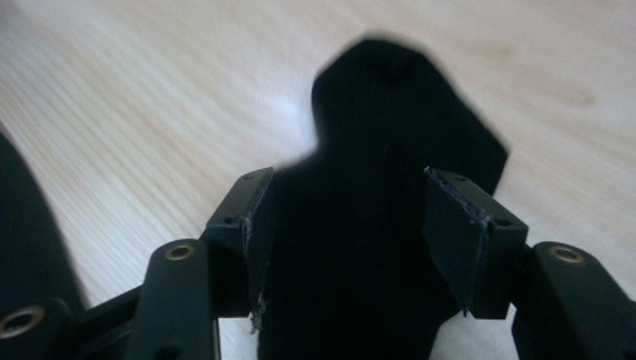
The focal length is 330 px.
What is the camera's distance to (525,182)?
0.138 meters

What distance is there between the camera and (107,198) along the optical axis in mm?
144

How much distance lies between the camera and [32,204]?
14.3 cm

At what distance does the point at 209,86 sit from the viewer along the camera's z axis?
0.167m

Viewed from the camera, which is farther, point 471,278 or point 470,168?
point 470,168

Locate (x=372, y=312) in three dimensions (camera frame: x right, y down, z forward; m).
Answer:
(0.017, 0.040, 0.097)

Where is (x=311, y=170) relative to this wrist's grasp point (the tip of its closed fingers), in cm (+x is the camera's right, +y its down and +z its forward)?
(-1.1, -1.0, 1.8)

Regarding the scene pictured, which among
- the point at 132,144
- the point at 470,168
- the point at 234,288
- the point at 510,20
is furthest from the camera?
the point at 510,20

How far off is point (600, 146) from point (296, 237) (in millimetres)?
141

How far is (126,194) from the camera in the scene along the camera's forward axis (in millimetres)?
145

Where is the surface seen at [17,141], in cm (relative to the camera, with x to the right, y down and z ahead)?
(-14.7, -1.9, 15.9)

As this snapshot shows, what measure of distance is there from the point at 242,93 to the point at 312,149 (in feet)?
0.164

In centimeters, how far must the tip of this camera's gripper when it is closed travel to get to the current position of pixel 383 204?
1.6

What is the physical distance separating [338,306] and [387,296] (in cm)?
1.5

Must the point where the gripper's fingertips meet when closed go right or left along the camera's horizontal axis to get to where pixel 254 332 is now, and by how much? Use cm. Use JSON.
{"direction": "left", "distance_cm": 2.8}

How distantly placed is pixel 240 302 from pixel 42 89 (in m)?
0.178

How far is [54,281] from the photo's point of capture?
128 millimetres

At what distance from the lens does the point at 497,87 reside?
0.159 m

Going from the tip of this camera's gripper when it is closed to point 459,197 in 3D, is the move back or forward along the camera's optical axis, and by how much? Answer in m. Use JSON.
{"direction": "back", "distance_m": 0.029}

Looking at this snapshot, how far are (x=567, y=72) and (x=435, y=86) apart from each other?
6.8 centimetres

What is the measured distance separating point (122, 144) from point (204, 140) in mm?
40

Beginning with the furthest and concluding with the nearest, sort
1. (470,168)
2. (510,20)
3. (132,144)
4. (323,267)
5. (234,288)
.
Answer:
(510,20) > (132,144) > (470,168) > (323,267) > (234,288)

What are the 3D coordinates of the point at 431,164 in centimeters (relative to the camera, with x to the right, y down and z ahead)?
(4.5, -0.6, 13.0)

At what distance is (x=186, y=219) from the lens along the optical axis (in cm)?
13.9

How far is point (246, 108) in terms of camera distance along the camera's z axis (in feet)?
0.526

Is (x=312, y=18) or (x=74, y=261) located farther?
(x=312, y=18)
